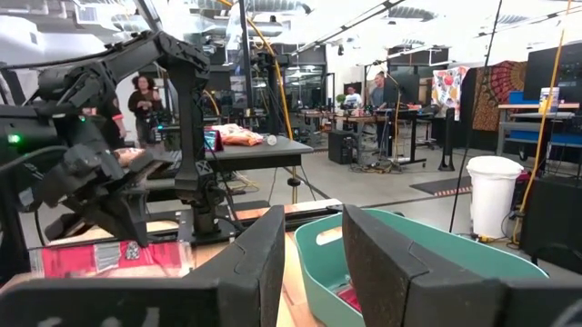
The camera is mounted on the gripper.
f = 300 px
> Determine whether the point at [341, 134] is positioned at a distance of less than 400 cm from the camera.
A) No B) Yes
A) No
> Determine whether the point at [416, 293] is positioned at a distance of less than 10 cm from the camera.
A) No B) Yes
B) Yes
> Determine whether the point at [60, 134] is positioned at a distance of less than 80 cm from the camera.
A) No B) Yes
B) Yes
